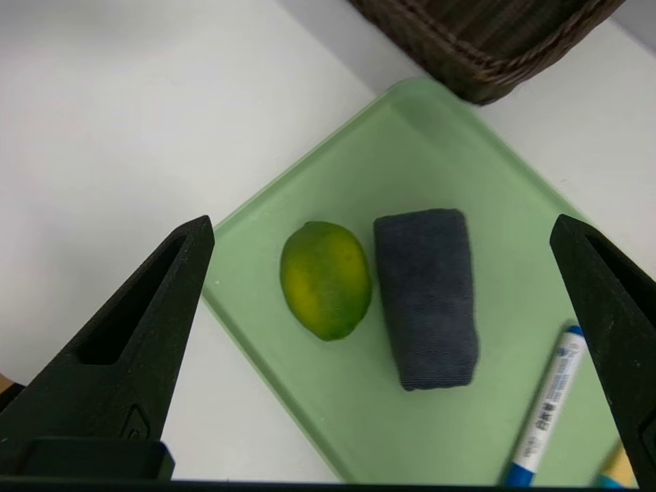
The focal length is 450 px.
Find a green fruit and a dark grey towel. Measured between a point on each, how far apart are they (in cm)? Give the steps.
Green fruit: pixel (325, 272), depth ≈ 28.9 cm
Dark grey towel: pixel (422, 240), depth ≈ 30.8 cm
Offset in the image plane ≈ 7.0 cm
Depth offset = 30.8 - 28.9 = 1.9 cm
Total distance = √(offset in the image plane² + depth offset²) = √(7.0² + 1.9²) = 7.3 cm
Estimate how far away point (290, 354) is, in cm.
33.9
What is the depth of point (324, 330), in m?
0.294
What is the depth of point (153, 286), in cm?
9.5
